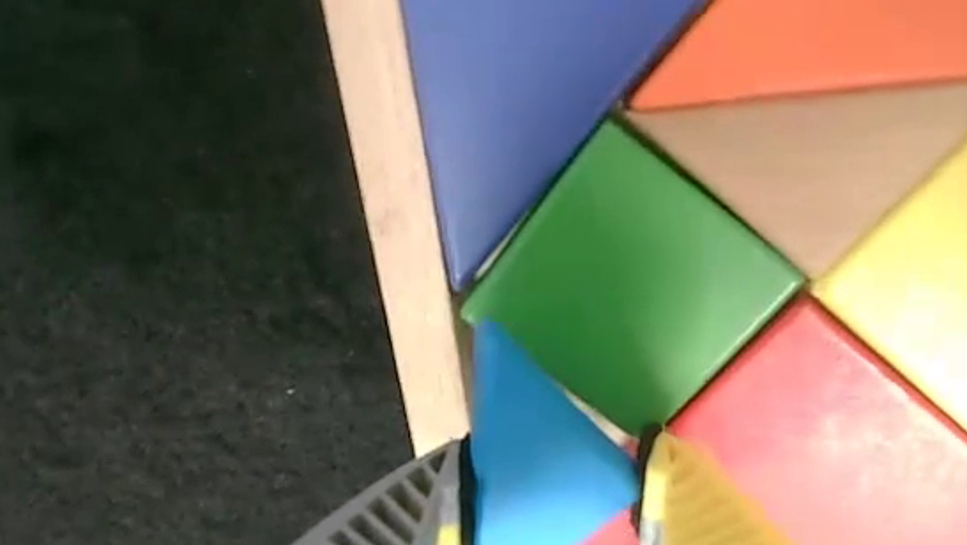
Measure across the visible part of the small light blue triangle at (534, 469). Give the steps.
True size: about 2.5 cm
Edge pixels: (471, 467), (636, 474)
Size in the image = sqrt((636 - 471)^2 + (474 - 467)^2) = 165 px
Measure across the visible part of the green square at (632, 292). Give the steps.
True size: about 3.6 cm
Edge pixels: (533, 212), (724, 367)
Size in the image = sqrt((724 - 533)^2 + (367 - 212)^2) = 246 px
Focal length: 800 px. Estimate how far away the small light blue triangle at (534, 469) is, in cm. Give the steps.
Depth = focal length * true size / size in the image = 800 * 2.5 / 165 = 12.1 cm
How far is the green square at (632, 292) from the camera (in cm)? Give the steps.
Depth = focal length * true size / size in the image = 800 * 3.6 / 246 = 11.7 cm
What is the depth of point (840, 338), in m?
0.115
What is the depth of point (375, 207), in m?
0.117
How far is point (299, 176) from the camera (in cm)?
12.2
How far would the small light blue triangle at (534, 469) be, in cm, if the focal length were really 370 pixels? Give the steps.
Depth = focal length * true size / size in the image = 370 * 2.5 / 165 = 5.6 cm
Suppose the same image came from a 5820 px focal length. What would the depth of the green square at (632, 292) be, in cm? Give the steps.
Depth = focal length * true size / size in the image = 5820 * 3.6 / 246 = 85.2 cm
